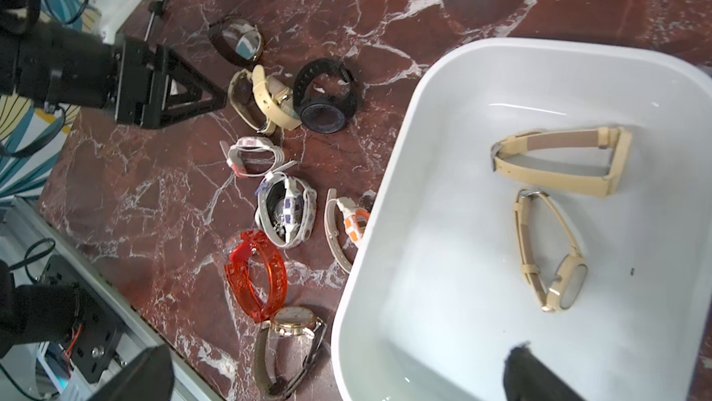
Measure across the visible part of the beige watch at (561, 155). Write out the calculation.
Actual size ≈ 4.1 cm
Endpoints: (561, 131), (561, 190)
Apparent size = 190 - 131 = 59 px
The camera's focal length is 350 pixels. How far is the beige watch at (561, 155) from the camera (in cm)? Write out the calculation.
Depth = focal length · actual size / apparent size = 350 · 4.1 / 59 = 24.3 cm
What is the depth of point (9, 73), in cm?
23.5
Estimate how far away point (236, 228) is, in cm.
37.2
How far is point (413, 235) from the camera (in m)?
0.280
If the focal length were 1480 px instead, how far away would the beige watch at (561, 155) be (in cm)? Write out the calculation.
Depth = focal length · actual size / apparent size = 1480 · 4.1 / 59 = 102.8 cm
